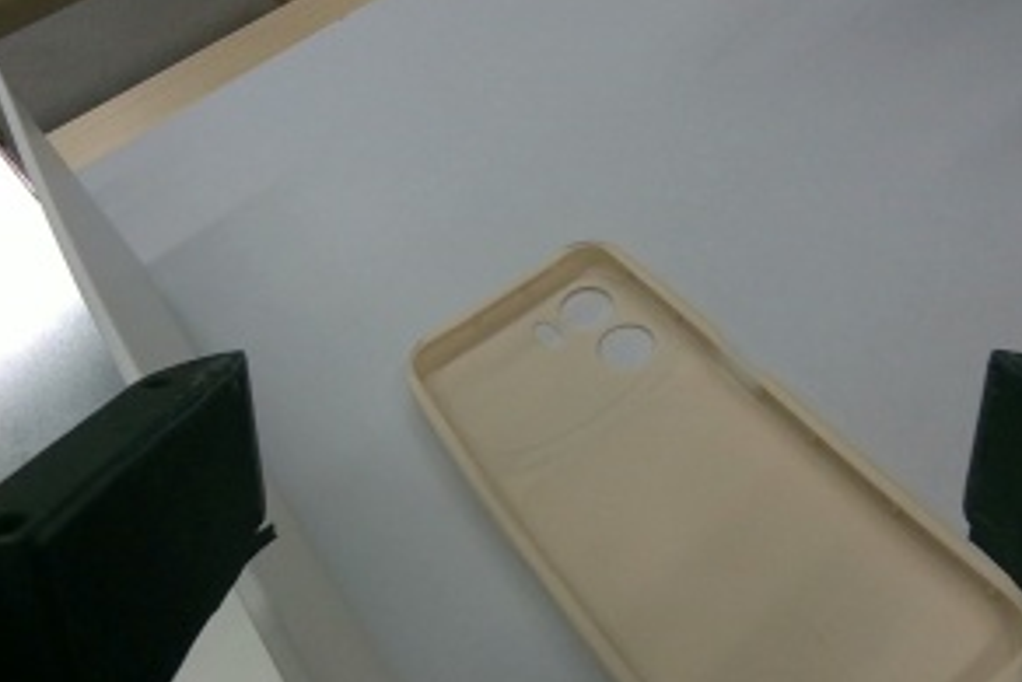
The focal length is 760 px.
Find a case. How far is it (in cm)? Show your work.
Pixel: (722, 519)
Edges: (602, 660), (804, 418)
Apparent size = sqrt((804 - 602)^2 + (660 - 418)^2) = 315 px
Real size: about 8.1 cm
Depth = focal length * real size / apparent size = 760 * 8.1 / 315 = 19.5 cm
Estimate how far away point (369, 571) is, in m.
0.201
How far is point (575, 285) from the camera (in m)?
0.250
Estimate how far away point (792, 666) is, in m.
0.168
